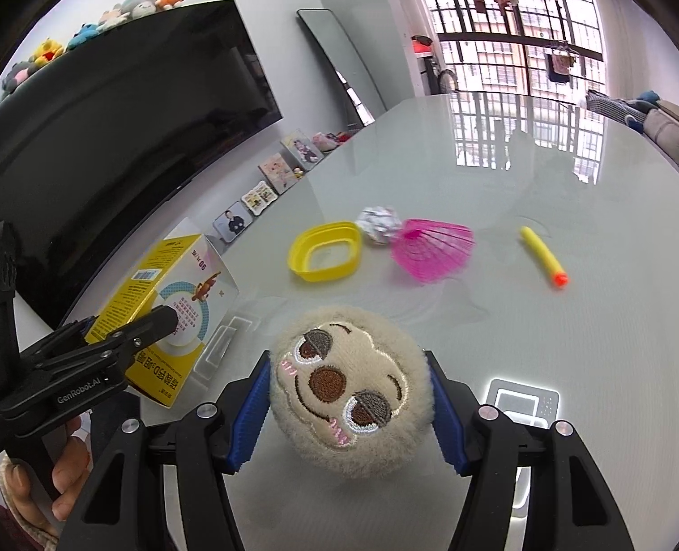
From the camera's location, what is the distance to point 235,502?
0.431 ft

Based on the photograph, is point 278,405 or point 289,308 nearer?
point 278,405

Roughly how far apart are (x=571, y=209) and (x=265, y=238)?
1.278 ft

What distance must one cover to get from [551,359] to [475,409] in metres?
0.124

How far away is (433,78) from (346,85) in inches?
56.24

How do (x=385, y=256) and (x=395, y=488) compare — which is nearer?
(x=395, y=488)

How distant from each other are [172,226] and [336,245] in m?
0.998

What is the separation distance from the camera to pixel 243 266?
32.3 centimetres

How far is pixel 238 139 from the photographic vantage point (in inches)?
43.30

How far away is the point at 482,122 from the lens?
48.6 cm

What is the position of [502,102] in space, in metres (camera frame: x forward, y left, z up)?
(0.605, -0.488, 0.543)

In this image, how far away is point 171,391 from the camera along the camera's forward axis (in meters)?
0.150

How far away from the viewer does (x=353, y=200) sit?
1.170 feet

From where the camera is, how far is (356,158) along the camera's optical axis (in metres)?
0.467

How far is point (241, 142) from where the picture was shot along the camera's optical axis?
43.83 inches

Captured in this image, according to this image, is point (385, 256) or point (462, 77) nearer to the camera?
point (385, 256)

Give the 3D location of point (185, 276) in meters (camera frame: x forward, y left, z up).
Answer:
(0.173, 0.108, 0.001)
